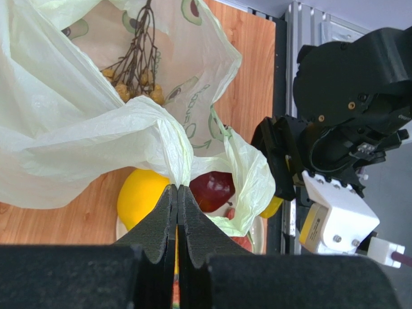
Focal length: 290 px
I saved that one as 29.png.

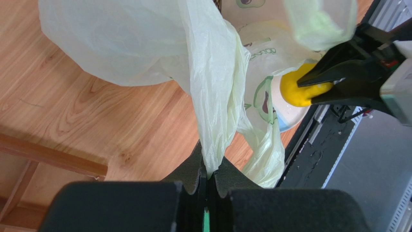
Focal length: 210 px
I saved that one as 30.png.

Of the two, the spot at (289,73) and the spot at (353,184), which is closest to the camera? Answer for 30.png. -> spot at (289,73)
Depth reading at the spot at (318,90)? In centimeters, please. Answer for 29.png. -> 21.7
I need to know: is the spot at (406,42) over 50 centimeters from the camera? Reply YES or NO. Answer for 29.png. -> NO
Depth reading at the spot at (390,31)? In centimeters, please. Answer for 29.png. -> 19.9
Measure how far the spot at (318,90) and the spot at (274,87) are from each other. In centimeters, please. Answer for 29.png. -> 34.3
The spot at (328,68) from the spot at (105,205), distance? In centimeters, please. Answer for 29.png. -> 29.7
